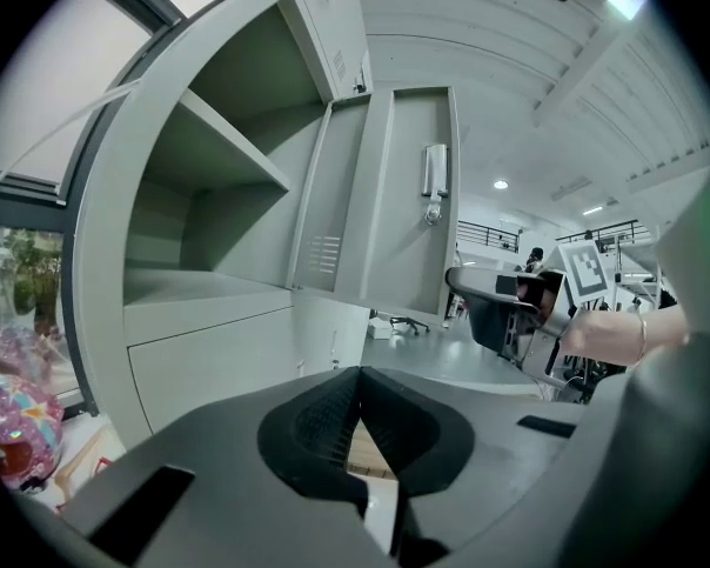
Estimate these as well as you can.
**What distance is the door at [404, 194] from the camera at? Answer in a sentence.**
The door at [404, 194] appears at a camera distance of 28.1 centimetres.

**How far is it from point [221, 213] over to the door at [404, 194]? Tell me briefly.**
Straight-line distance, point [221, 213] to the door at [404, 194]: 43.0 centimetres.

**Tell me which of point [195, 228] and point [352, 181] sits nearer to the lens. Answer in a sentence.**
Of point [195, 228] and point [352, 181], the shallower in depth is point [352, 181].

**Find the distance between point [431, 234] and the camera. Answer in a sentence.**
As far as I can tell, point [431, 234] is 27.2 centimetres from the camera.

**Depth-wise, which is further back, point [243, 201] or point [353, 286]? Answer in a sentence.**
Ranking point [243, 201] and point [353, 286] by depth, the farther comes out as point [243, 201].

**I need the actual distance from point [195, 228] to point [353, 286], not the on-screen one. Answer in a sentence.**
The actual distance between point [195, 228] and point [353, 286] is close to 48.4 centimetres.

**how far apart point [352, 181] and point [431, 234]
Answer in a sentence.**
Taking depth into account, point [352, 181] and point [431, 234] are 16.9 centimetres apart.

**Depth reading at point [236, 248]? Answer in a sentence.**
In this image, the depth of point [236, 248] is roughly 35.7 centimetres.

